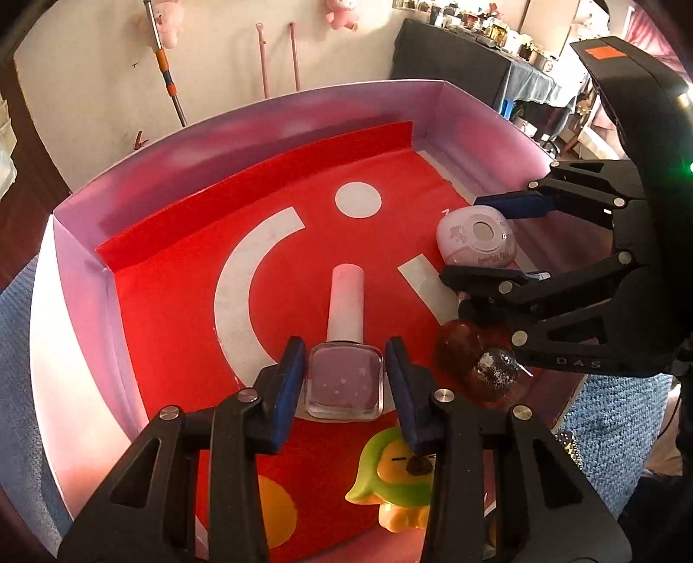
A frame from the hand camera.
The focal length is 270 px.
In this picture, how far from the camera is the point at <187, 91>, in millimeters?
773

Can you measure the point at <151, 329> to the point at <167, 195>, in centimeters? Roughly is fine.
8

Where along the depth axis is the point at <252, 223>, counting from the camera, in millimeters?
164

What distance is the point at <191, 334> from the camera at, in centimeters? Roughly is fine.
13

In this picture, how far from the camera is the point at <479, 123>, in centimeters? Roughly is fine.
17

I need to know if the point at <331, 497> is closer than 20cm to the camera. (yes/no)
yes

